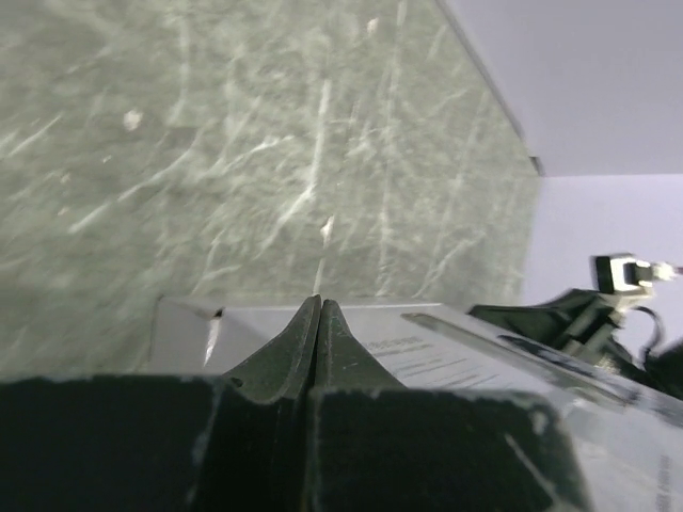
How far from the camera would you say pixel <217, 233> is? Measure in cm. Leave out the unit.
28
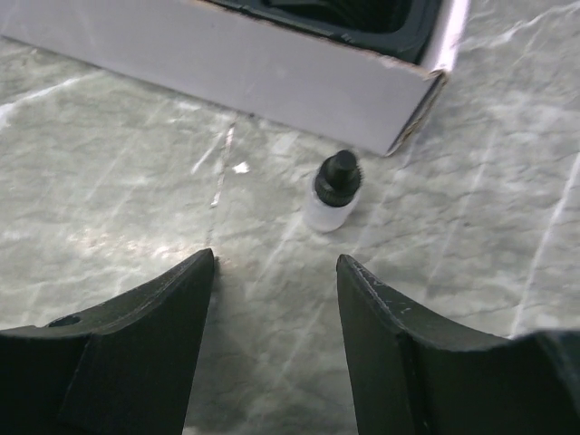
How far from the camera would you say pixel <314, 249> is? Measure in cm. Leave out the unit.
16
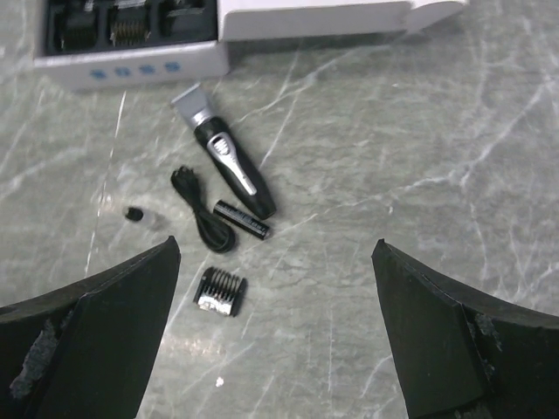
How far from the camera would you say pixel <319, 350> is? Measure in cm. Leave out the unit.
36
